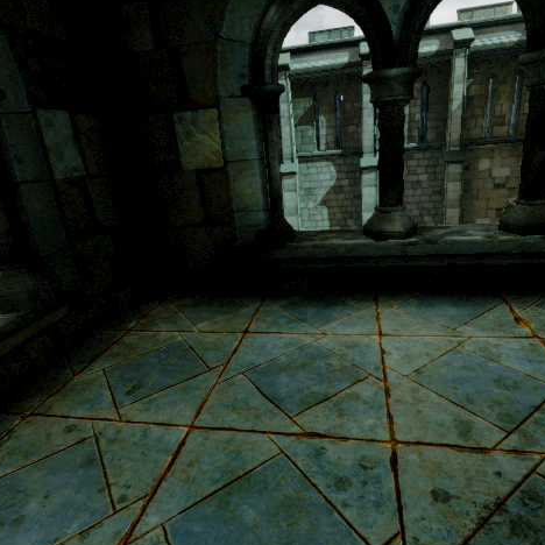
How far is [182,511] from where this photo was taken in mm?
1287

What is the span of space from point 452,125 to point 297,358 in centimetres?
1696

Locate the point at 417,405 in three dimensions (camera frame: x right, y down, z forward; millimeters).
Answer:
(654, 600, 1663)

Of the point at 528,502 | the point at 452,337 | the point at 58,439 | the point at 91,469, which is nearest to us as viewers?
the point at 528,502

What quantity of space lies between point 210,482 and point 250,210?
1979mm

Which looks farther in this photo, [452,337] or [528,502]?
[452,337]

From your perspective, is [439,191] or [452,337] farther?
[439,191]

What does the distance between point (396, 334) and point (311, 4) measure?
2222 mm

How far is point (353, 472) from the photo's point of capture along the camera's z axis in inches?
53.8

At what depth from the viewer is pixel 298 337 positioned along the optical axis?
235cm

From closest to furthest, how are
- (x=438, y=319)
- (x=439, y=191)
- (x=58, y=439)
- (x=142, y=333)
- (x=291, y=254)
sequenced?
1. (x=58, y=439)
2. (x=438, y=319)
3. (x=142, y=333)
4. (x=291, y=254)
5. (x=439, y=191)

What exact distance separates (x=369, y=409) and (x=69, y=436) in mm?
1362

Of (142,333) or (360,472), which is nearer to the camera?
(360,472)

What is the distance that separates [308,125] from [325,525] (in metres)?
17.9

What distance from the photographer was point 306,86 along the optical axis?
55.1 feet

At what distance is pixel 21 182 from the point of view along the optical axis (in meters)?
2.13

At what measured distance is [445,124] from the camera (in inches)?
635

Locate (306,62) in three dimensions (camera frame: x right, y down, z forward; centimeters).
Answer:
(153, -925, 1638)

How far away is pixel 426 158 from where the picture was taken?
1666 centimetres

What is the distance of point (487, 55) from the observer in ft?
48.9

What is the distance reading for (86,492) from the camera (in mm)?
1405

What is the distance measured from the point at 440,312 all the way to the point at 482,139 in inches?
656

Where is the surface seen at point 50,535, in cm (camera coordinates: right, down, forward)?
(-74, 88, 126)
